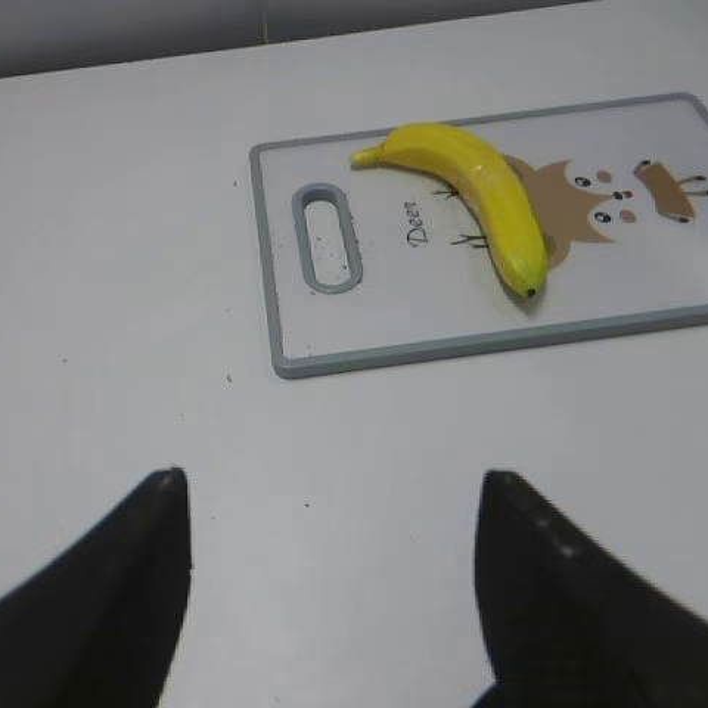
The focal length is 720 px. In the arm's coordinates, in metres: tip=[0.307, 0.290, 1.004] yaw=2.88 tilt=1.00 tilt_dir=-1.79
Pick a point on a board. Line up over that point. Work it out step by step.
Board: at (288, 235)
Going straight down, the gripper lands: below the picture
Gap right in the picture: about -0.041 m
Gap up in the picture: about 0.317 m
Picture right, in the arm's axes = (cos(yaw), sin(yaw)) = (cos(2.88), sin(2.88)) = (-0.966, 0.259)
Picture up, in the arm's axes = (-sin(yaw), cos(yaw)) = (-0.259, -0.966)
Move = gap right * picture right + gap up * picture up = -0.041 * (-0.966, 0.259) + 0.317 * (-0.259, -0.966) = (-0.042, -0.317) m
Goal = tip + move = (0.307, 0.290) + (-0.042, -0.317) = (0.265, -0.027) m
Length of the move = sqrt((-0.042)^2 + (-0.317)^2) = 0.320 m
Lined up to begin with (within 0.02 m)? 0.320 >= 0.02, so no
